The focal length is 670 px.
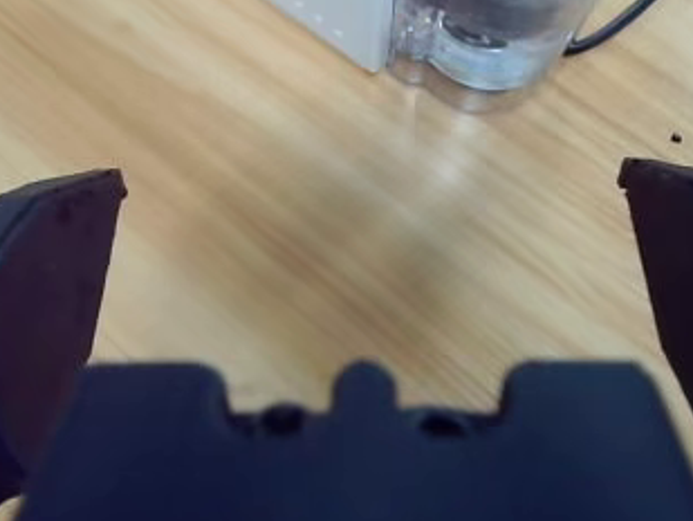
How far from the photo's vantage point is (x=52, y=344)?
0.313 ft

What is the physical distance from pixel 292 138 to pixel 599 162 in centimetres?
14.6

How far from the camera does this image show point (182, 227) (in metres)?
0.304

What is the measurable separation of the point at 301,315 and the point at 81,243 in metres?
0.194

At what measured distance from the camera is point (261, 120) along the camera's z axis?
31.4cm

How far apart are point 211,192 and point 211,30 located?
3.30 inches

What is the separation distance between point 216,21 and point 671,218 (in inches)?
10.79

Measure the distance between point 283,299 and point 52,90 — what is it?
151 millimetres

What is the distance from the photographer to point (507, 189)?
307mm

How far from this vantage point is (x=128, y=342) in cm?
29.4

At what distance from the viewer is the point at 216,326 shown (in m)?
0.295

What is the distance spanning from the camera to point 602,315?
11.61 inches

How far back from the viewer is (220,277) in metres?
0.299

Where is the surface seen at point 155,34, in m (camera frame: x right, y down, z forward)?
(-0.094, -0.111, 0.323)

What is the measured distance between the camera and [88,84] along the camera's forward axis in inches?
12.51

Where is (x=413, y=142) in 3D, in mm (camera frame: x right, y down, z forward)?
(32, -56, 311)

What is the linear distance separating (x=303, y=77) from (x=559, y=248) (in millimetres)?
145

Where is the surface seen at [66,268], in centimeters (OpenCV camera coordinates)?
(-4.1, 0.1, 10.0)
